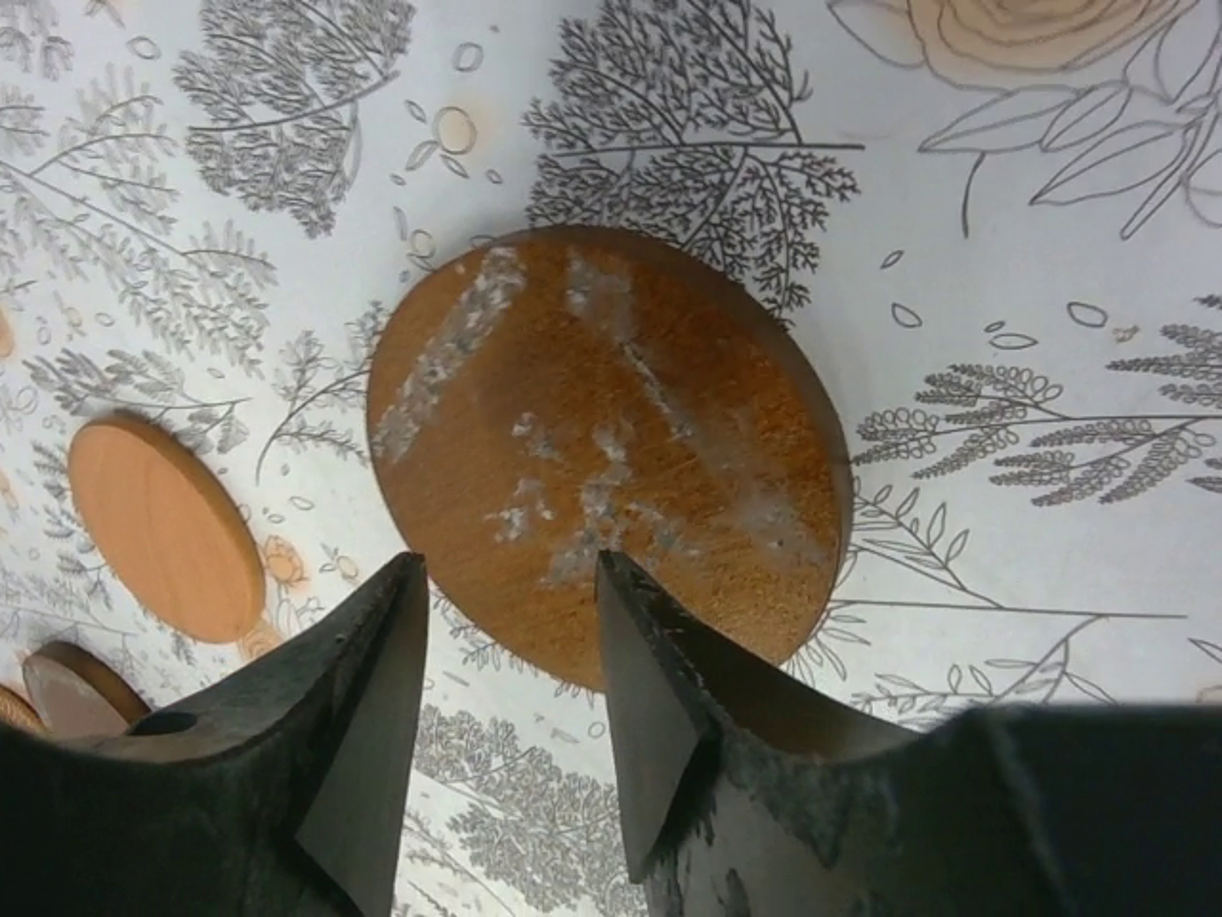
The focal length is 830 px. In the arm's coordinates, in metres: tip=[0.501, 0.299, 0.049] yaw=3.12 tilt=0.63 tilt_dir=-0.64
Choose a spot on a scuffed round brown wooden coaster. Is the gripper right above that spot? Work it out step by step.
Scuffed round brown wooden coaster: pixel (615, 449)
Where the gripper would land: (587, 492)
Error right in the picture ≈ 0.007 m
Error up in the picture ≈ 0.012 m
Picture right, in the arm's axes = (cos(yaw), sin(yaw)) = (cos(3.12), sin(3.12)) = (-1.000, 0.022)
Picture up, in the arm's axes = (-sin(yaw), cos(yaw)) = (-0.022, -1.000)
Move = error right * picture right + error up * picture up = 0.007 * (-1.000, 0.022) + 0.012 * (-0.022, -1.000) = (-0.007, -0.012) m
New position = tip + move = (0.501, 0.299) + (-0.007, -0.012) = (0.494, 0.287) m
Length of the move = sqrt((-0.007)^2 + (-0.012)^2) = 0.014 m
Lined up (within 0.02 m)? 0.014 < 0.02, so yes
